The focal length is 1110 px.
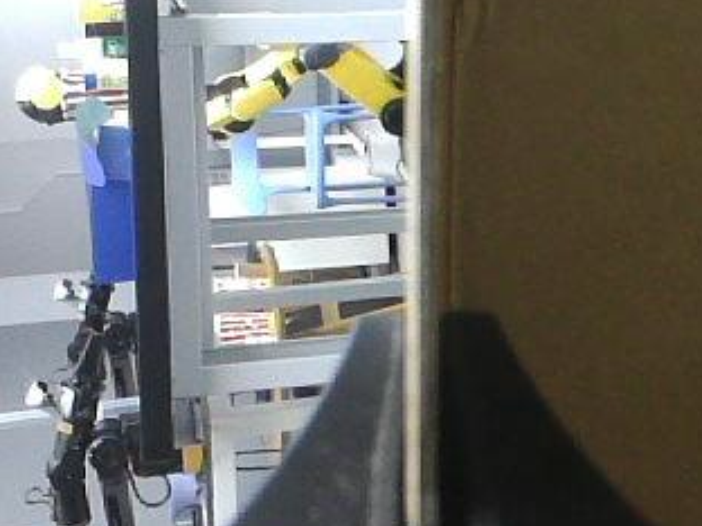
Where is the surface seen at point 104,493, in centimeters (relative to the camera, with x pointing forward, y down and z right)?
(170.5, 32.6, -35.2)

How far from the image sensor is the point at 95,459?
5.501ft

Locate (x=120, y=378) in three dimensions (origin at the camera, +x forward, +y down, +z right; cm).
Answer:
(183.5, 17.8, -36.2)

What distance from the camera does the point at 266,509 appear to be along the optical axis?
84mm

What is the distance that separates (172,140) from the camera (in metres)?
1.499

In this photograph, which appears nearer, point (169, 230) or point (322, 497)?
point (322, 497)

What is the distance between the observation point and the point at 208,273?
5.265ft

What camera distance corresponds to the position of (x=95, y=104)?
1.992 metres

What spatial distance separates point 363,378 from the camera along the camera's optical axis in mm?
103

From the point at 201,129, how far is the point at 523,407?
1476mm

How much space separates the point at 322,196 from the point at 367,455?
10.865ft

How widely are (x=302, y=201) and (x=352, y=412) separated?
3.381 meters

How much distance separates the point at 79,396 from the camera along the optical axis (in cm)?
170.2

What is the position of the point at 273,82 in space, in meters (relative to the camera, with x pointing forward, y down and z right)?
(2.654, -0.434, -0.188)

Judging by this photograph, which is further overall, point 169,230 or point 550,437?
point 169,230

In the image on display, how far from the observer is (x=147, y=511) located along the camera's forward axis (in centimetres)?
190.5

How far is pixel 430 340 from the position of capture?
0.108m

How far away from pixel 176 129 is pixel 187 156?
0.041 meters

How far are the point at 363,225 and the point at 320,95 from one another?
0.990 meters
